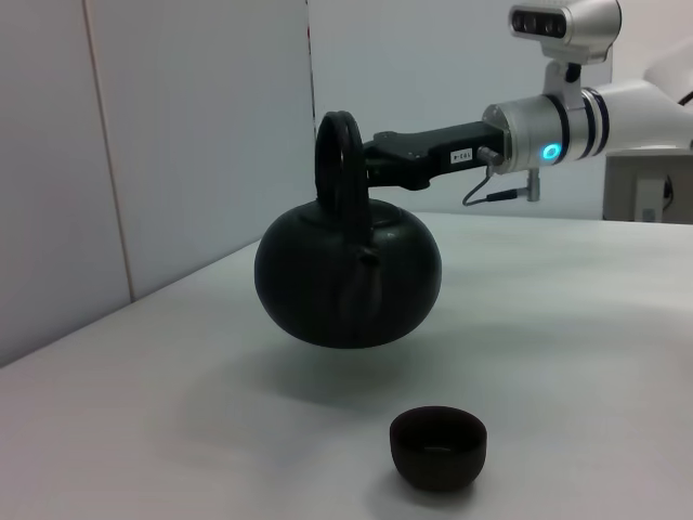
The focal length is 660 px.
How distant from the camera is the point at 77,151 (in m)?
0.587

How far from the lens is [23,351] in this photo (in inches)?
21.97

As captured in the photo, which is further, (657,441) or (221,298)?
(221,298)

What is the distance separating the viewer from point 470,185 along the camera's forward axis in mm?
905

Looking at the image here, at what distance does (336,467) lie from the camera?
1.225ft

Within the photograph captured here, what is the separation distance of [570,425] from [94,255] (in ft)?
1.432

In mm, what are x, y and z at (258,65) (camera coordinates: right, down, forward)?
(-100, -244, 821)

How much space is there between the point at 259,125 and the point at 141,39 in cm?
21.5

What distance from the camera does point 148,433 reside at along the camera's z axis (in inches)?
16.63

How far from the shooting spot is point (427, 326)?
55.2 cm

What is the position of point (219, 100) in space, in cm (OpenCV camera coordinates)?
(-13.7, -18.6, 75.7)

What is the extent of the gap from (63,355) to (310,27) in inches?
22.96

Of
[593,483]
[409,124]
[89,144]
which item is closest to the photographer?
[593,483]

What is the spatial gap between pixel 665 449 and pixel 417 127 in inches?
24.20

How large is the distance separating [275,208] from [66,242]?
0.340 meters

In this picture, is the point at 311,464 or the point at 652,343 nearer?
the point at 311,464

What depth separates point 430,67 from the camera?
2.865ft

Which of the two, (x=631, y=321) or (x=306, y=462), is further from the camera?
(x=631, y=321)

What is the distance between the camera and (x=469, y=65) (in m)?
0.852

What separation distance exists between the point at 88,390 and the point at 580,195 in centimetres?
63.9

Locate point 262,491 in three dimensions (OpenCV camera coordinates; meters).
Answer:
(-0.041, 0.123, 0.358)

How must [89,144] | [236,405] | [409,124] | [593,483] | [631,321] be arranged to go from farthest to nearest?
1. [409,124]
2. [89,144]
3. [631,321]
4. [236,405]
5. [593,483]

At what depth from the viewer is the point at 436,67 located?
0.870 meters
